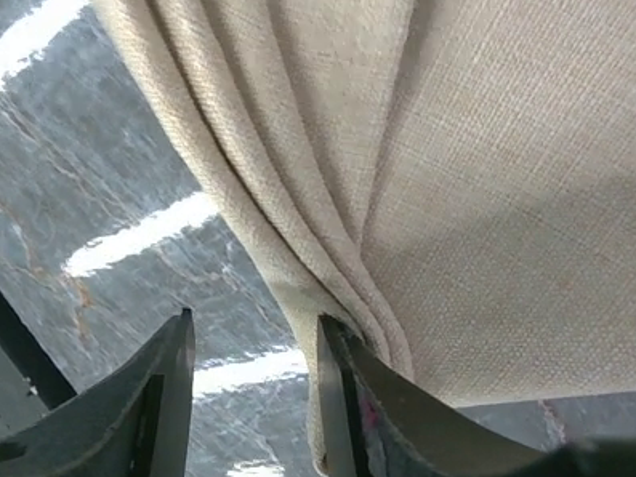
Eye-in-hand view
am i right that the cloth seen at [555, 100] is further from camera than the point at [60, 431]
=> yes
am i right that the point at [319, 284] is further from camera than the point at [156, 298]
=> no
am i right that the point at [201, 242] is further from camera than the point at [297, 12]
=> yes
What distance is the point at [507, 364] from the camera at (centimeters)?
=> 14.1
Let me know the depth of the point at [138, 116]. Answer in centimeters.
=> 15.8
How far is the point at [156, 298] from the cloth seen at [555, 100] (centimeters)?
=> 12.6
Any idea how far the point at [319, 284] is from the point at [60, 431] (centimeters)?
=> 6.9
